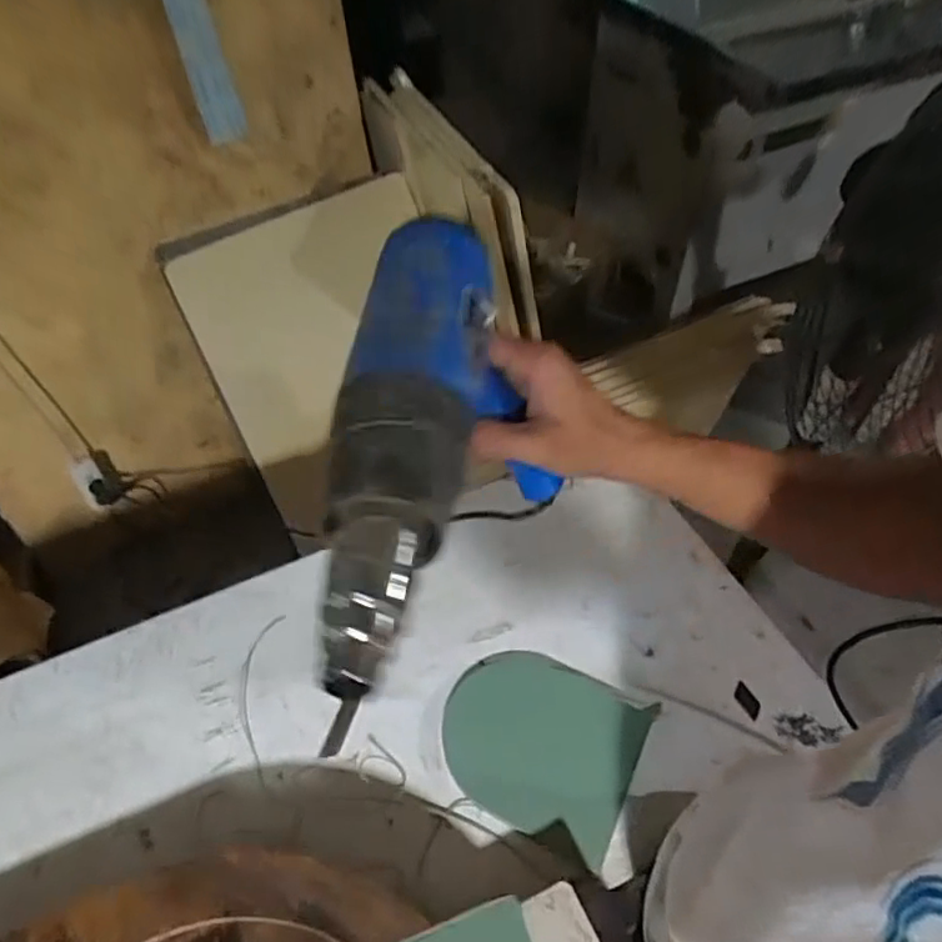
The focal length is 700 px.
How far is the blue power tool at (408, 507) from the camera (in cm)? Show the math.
Opposite edges: (479, 236), (320, 757)
True span across the view ≈ 29.1 cm
Span in the image = √((479 − 320)² + (757 − 236)²) = 545 px
Depth = focal length × true span ÷ span in the image = 700 × 29.1 ÷ 545 = 37.4 cm
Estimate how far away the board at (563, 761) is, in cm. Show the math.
Opposite edges: (443, 709), (628, 789)
True span across the view ≈ 19.0 cm
Span in the image = √((628 − 443)² + (789 − 709)²) = 202 px
Depth = focal length × true span ÷ span in the image = 700 × 19.0 ÷ 202 = 65.8 cm
